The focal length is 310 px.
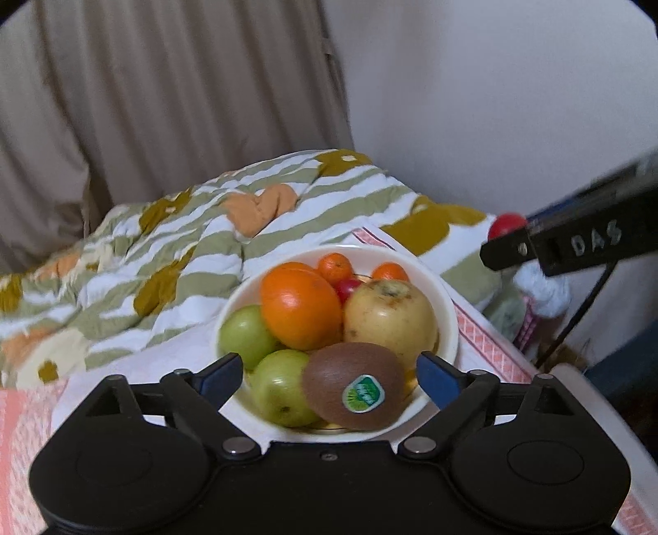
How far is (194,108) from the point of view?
99.6cm

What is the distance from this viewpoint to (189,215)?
89.3cm

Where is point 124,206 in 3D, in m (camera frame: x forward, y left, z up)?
(1.021, 0.839, 0.329)

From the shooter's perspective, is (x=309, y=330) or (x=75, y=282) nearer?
(x=309, y=330)

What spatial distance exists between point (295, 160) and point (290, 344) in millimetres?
989

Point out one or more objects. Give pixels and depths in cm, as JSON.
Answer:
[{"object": "white bowl", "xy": [446, 296], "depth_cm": 23.8}, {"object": "yellow apple", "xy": [389, 317], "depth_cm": 19.8}, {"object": "brown kiwi", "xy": [354, 385], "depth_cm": 15.4}]

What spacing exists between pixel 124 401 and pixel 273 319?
13.3 cm

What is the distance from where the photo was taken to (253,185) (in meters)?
0.976

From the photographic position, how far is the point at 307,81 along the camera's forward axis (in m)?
1.113

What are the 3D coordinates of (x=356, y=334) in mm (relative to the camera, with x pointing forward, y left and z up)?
(205, -18, -32)

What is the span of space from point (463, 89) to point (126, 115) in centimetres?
119.6

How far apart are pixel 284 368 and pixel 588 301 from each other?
0.516 metres

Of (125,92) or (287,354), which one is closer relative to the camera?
(287,354)

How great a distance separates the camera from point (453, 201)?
0.868 m

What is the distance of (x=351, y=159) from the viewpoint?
0.987m

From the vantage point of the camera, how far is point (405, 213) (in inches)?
26.92

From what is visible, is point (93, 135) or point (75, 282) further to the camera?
point (93, 135)

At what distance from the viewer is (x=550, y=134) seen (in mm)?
462
